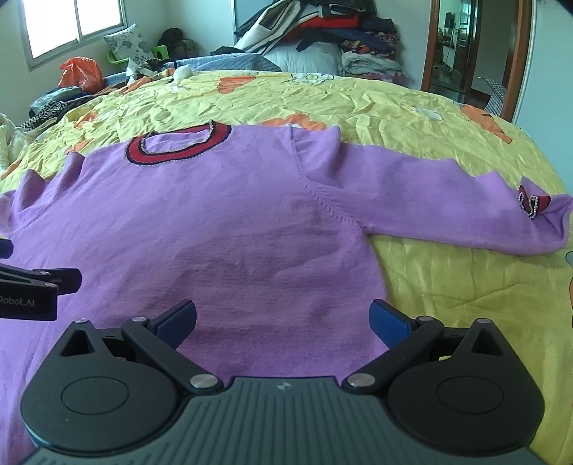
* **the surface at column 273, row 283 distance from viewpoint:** 19 centimeters
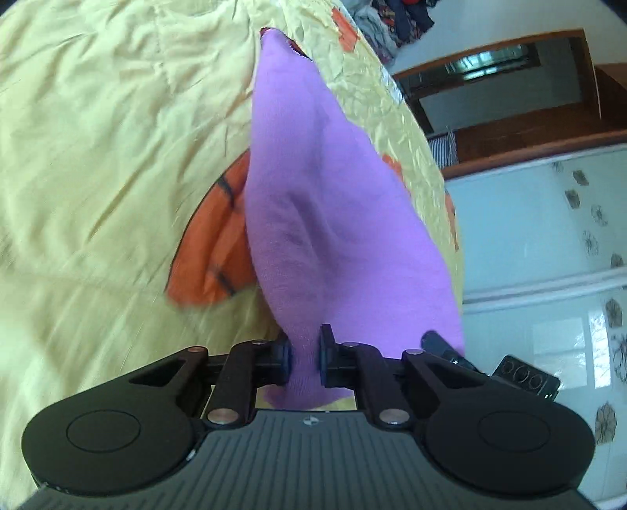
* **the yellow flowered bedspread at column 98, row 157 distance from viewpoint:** 12 centimeters
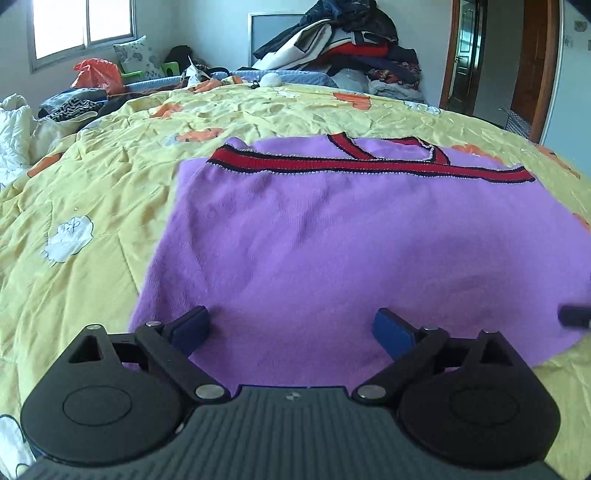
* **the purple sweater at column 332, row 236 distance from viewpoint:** 20 centimeters
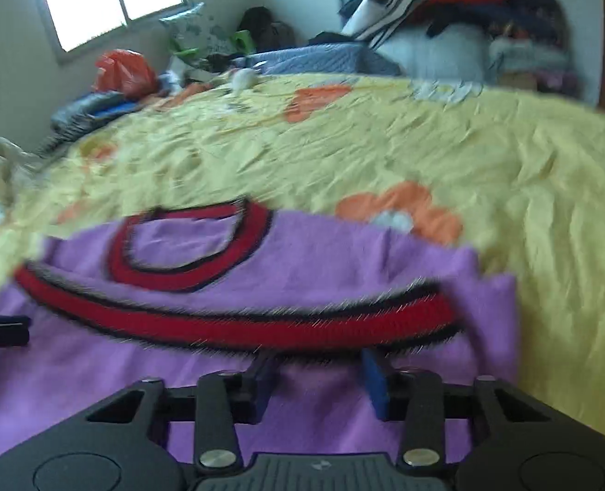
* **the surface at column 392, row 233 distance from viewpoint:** 22 centimeters
